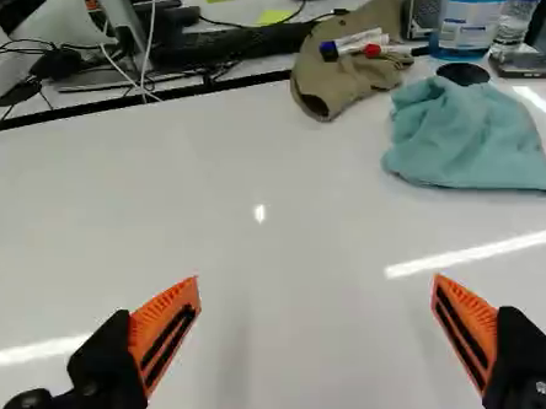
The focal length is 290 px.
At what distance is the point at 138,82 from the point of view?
0.602 metres

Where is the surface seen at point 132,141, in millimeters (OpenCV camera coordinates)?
(-214, -96, 490)

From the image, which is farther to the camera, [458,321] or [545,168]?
[545,168]

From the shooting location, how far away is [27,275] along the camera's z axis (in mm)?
339

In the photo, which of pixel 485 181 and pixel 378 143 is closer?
pixel 485 181

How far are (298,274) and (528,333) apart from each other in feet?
0.662

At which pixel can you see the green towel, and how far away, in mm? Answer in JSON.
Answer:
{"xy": [467, 140], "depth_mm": 325}

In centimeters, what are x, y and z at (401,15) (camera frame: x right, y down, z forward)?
(27.1, -39.8, 60.4)

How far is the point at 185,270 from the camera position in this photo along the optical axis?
313 millimetres

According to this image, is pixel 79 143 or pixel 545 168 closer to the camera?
pixel 545 168

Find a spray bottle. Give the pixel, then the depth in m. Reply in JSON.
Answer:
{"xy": [472, 1], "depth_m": 0.468}

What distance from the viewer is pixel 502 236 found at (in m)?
0.277

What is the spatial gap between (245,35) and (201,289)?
574 millimetres

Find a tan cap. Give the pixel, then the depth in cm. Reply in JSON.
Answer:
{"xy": [331, 75], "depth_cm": 51.1}

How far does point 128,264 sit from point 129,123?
0.968 feet

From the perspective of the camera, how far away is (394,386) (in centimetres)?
20.8

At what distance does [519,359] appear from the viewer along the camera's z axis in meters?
0.095

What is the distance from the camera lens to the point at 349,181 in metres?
0.367

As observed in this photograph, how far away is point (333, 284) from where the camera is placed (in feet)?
0.901

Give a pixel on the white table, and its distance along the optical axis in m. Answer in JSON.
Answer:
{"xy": [252, 198], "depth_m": 0.371}

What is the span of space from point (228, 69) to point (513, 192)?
1.762 ft
